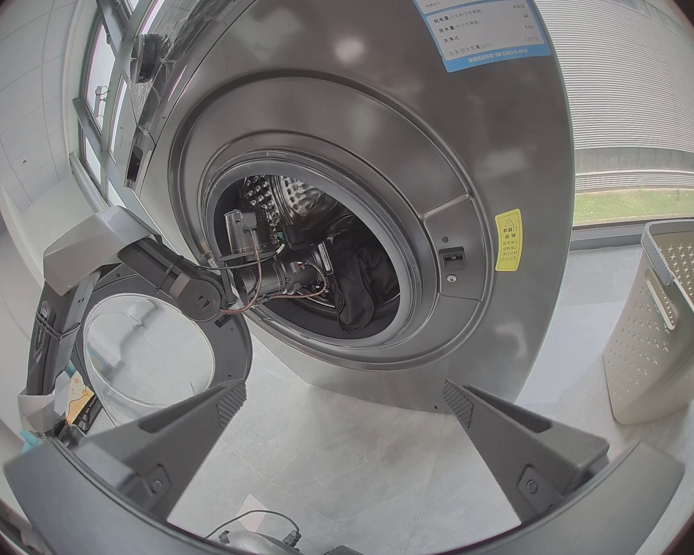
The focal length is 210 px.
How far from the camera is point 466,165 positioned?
0.382ft

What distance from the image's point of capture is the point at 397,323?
0.862ft

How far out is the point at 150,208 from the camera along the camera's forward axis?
29.7 centimetres

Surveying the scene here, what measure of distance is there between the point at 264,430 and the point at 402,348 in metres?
0.612

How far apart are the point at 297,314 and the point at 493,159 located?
37.9cm

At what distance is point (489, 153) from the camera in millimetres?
105

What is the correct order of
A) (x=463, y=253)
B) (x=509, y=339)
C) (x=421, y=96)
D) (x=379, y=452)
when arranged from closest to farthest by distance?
(x=421, y=96)
(x=463, y=253)
(x=509, y=339)
(x=379, y=452)

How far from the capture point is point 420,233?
0.564 feet

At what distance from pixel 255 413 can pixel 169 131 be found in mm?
833

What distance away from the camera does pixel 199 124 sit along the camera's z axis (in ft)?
0.509

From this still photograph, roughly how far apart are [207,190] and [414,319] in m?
0.299

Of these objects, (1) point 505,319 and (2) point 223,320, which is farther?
(2) point 223,320

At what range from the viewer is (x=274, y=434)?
56.3 cm

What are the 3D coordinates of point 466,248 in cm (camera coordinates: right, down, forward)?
(9.7, -2.3, 16.0)

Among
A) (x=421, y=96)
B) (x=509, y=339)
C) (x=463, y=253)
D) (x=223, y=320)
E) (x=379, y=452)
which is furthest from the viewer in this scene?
(x=379, y=452)

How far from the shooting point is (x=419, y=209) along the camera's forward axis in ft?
0.515

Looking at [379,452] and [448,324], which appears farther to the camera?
[379,452]

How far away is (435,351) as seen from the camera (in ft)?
0.888

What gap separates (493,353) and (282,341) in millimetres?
406

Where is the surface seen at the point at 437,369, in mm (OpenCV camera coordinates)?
(139, 141, 298)

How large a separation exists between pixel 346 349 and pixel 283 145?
33.0 centimetres

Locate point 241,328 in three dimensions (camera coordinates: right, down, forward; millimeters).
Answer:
(-212, 103, 394)

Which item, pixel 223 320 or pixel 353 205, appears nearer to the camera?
pixel 353 205
